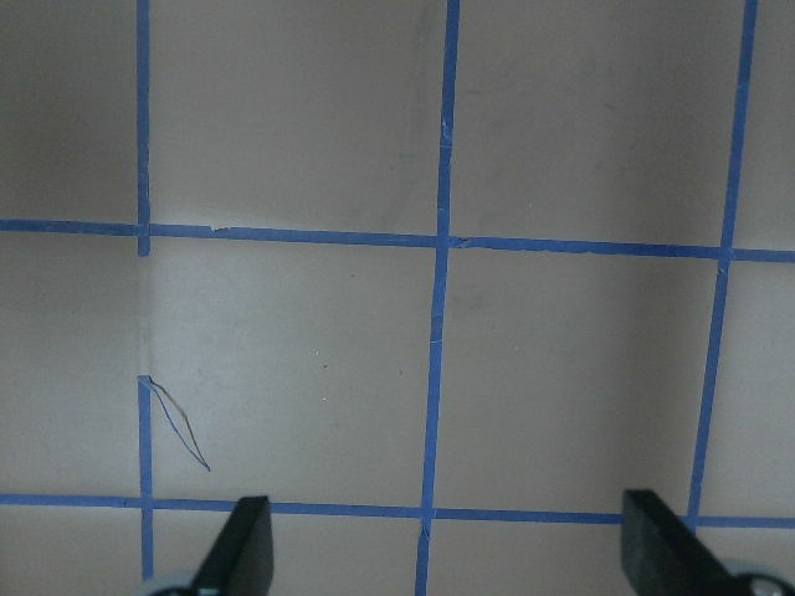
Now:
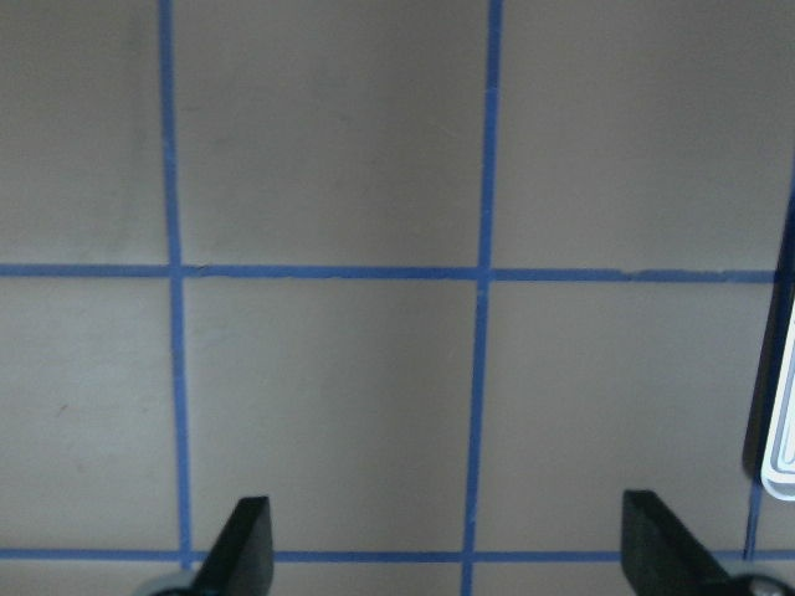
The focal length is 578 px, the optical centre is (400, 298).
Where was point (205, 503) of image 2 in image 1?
[447, 462]
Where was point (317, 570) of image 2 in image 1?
[545, 530]
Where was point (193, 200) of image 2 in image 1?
[465, 177]
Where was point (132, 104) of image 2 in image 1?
[419, 89]
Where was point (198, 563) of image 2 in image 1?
[436, 520]
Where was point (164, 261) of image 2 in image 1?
[432, 232]
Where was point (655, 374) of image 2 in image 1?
out of view
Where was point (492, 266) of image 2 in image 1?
[733, 246]
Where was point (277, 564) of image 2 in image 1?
[509, 523]
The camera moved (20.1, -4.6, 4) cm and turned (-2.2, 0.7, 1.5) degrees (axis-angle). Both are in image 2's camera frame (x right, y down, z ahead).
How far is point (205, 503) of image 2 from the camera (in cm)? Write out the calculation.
Match in image 1: (447, 462)
Lens distortion: small
Corrected for the turn = (447, 462) rotated by (2.2, -0.7, -1.5) degrees = (443, 437)
Parallax in x = 443 - 205 = 238 px
Pixels from centre = 443 - 400 = 43 px
Depth = (focal length * move right - pixels from centre * move ahead) / parallax = (578 * 20.1 - 43 * 4) / 238 = (11617.8 - 172) / 238 = 11445.8 / 238 = 48.1 cm
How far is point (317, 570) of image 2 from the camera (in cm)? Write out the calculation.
Match in image 1: (545, 530)
Lens distortion: small
Corrected for the turn = (545, 530) rotated by (2.2, -0.7, -1.5) degrees = (541, 500)
Parallax in x = 541 - 317 = 224 px
Pixels from centre = 541 - 400 = 141 px
Depth = (focal length * move right - pixels from centre * move ahead) / parallax = (578 * 20.1 - 141 * 4) / 224 = (11617.8 - 564) / 224 = 11053.8 / 224 = 49.3 cm
